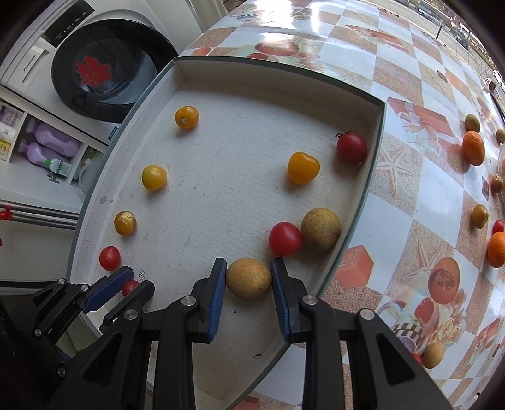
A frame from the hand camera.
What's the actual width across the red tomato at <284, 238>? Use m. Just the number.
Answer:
0.020
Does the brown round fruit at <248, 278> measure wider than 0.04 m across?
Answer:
No.
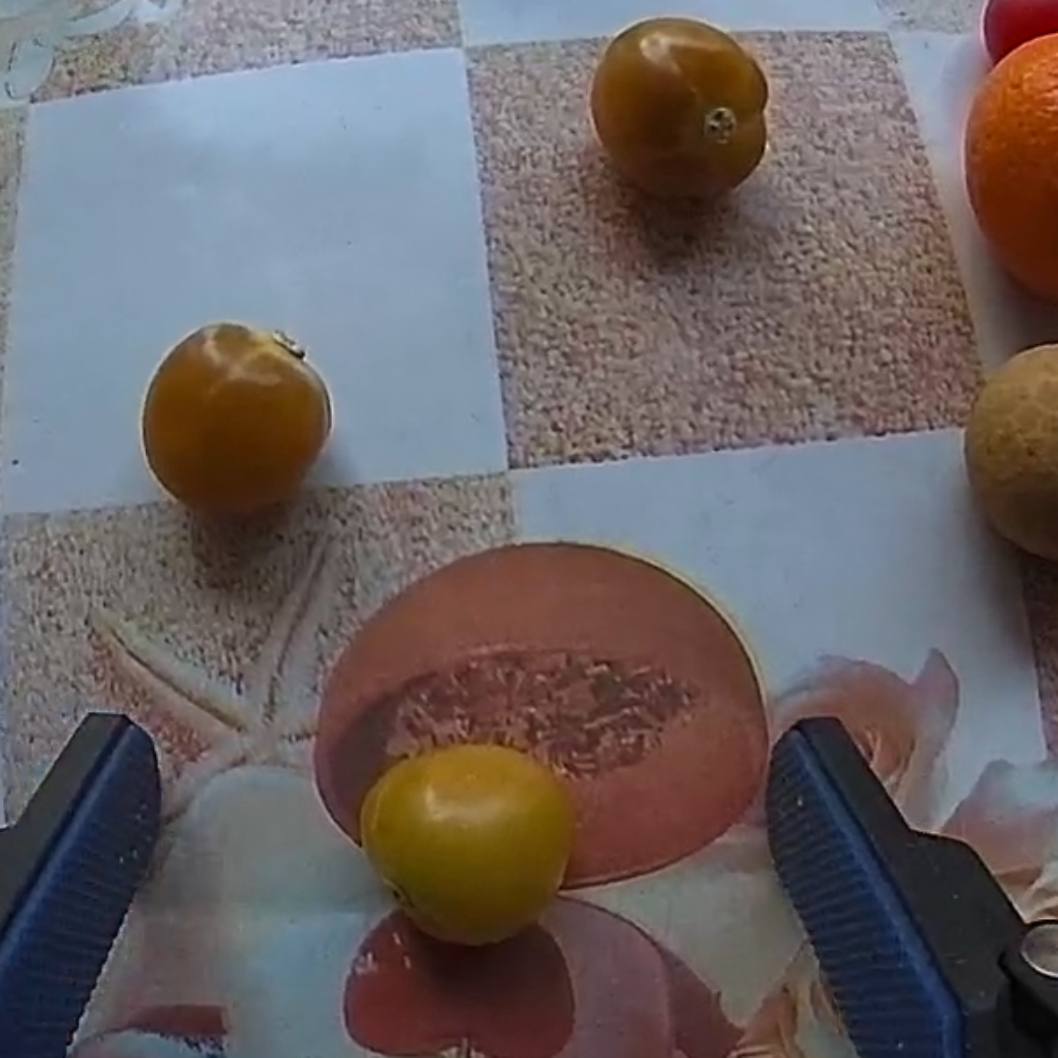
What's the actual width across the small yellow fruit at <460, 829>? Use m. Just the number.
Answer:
0.022
